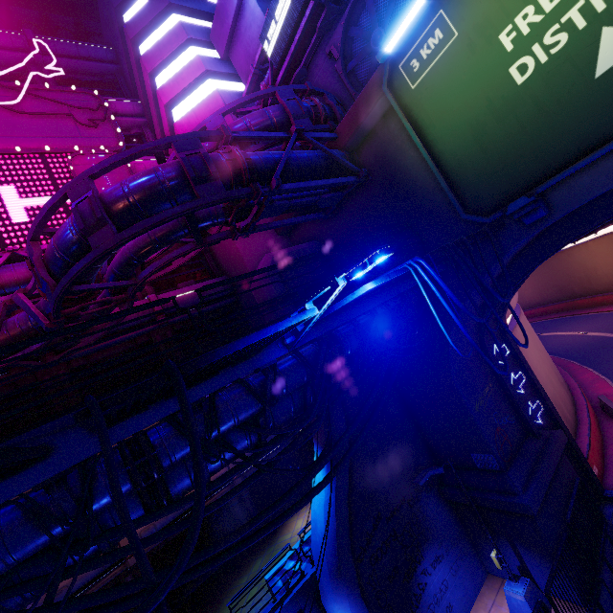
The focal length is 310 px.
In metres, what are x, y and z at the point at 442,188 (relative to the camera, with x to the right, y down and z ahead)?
(3.98, -3.45, 8.95)

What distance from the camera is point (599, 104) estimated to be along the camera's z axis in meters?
6.28

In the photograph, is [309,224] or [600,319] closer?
[309,224]

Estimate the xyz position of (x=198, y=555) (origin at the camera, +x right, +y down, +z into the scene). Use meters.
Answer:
(-2.03, 4.68, 5.77)

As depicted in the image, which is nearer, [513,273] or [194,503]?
[194,503]

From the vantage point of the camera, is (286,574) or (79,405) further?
(286,574)

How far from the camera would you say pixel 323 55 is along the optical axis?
14.7 m

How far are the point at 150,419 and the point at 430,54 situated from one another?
1082 centimetres

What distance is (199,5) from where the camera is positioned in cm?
1970

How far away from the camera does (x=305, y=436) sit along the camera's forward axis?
26.4 ft

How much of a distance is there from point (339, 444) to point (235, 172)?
26.1 ft

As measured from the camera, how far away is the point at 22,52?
18.6 meters

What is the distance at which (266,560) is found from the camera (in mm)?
13852

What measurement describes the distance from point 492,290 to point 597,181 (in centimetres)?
378

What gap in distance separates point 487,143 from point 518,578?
14727 millimetres

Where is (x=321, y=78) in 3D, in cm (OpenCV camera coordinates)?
(74, -1133, 1520)

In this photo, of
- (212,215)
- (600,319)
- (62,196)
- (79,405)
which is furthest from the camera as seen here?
(600,319)

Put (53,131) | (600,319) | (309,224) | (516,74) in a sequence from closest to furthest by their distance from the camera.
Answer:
(516,74), (309,224), (53,131), (600,319)

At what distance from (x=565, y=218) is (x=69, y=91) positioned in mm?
25502

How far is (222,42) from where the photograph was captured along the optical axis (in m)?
17.6

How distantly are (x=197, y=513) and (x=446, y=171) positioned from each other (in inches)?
385

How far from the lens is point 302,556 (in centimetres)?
1202

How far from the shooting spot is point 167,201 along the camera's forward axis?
8.09 meters
